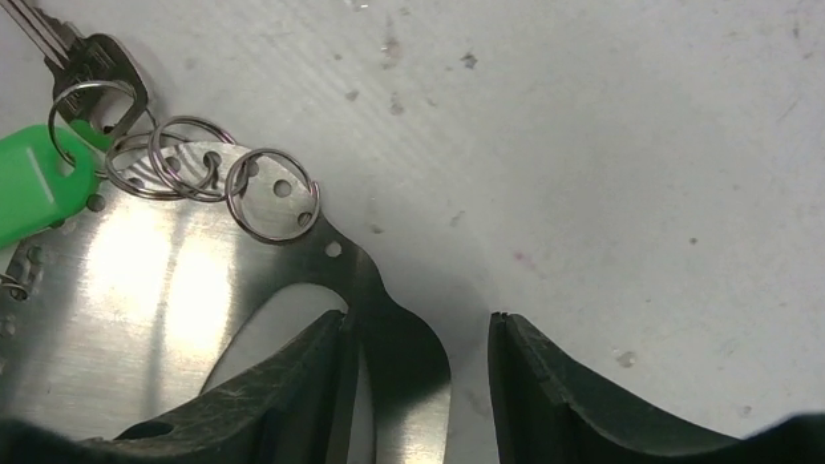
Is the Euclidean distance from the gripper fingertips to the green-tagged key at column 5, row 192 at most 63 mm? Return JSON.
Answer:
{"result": false}
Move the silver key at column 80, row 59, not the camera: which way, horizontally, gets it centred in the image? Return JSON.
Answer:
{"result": "right"}
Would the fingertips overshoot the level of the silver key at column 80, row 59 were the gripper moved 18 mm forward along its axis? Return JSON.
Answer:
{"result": false}
